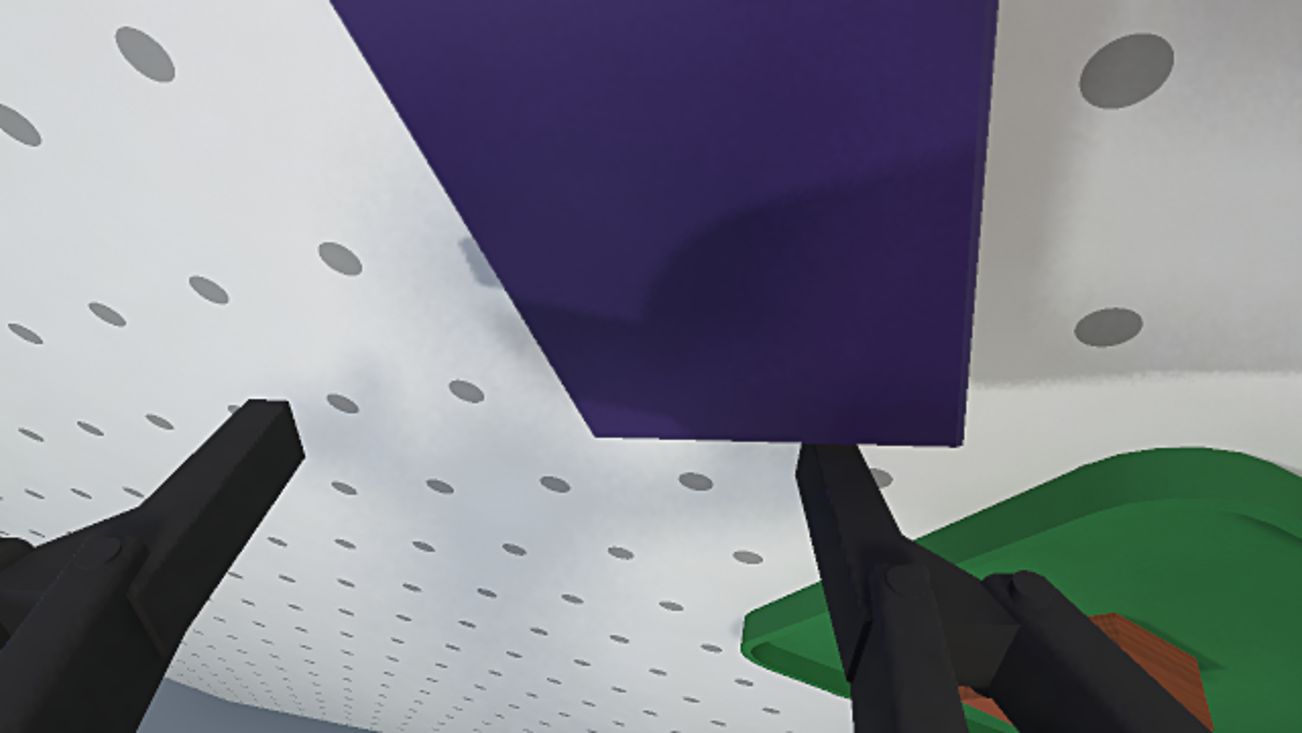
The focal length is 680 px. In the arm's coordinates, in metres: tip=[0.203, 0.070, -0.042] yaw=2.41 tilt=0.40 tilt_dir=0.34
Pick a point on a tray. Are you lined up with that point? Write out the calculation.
Tray: pixel (1126, 571)
Going straight down, the gripper lands at: (607, 282)
Offset right in the image: about 0.136 m
Offset up in the image: about -0.066 m
Image right, in the arm's axes = (cos(yaw), sin(yaw)) = (cos(2.41), sin(2.41)) = (-0.744, 0.668)
Image up, in the arm's axes = (-sin(yaw), cos(yaw)) = (-0.668, -0.744)
Move = offset right * image right + offset up * image up = 0.136 * (-0.744, 0.668) + (-0.066) * (-0.668, -0.744) = (-0.057, 0.140) m
Target = tip + move = (0.203, 0.070) + (-0.057, 0.140) = (0.146, 0.210) m
Distance to move = sqrt((-0.057)^2 + 0.140^2) = 0.151 m
Lined up (within 0.02 m)? 0.151 >= 0.02, so no
